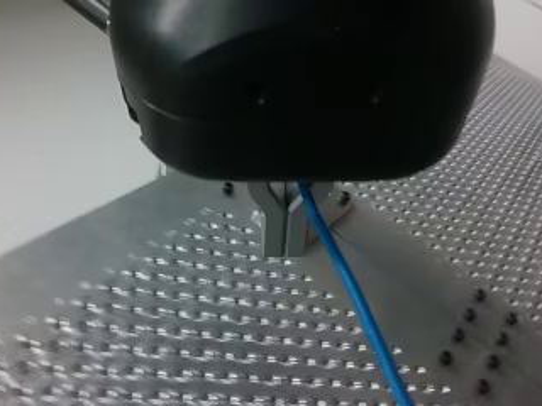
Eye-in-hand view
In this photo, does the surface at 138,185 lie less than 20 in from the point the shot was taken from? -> Yes
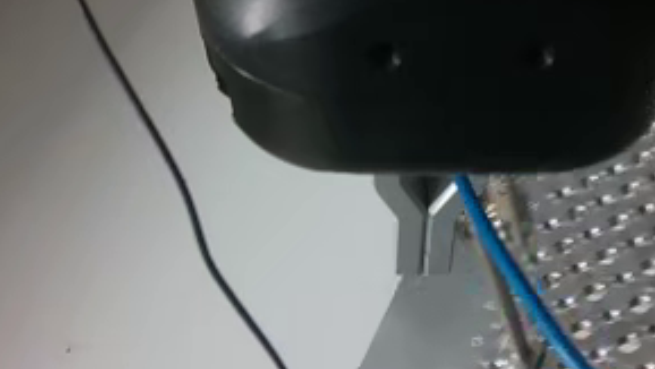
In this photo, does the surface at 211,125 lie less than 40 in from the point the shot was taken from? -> No
